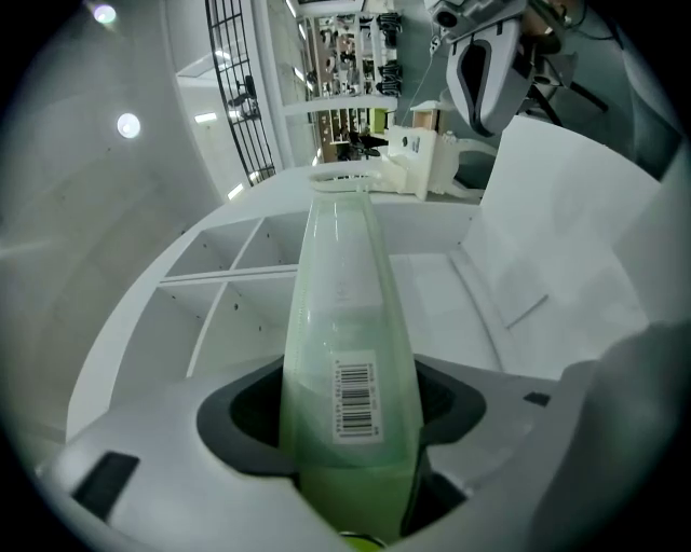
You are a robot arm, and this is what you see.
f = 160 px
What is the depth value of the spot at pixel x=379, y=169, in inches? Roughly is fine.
about 57 in

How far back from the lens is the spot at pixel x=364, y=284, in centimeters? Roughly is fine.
about 10 cm

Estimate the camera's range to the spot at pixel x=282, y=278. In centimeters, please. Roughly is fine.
about 33 cm

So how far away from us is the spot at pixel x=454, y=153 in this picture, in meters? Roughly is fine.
about 0.77 m

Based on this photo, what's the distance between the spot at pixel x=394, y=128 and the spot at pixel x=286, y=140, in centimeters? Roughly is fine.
about 312 cm

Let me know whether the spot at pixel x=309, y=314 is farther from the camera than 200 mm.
nope

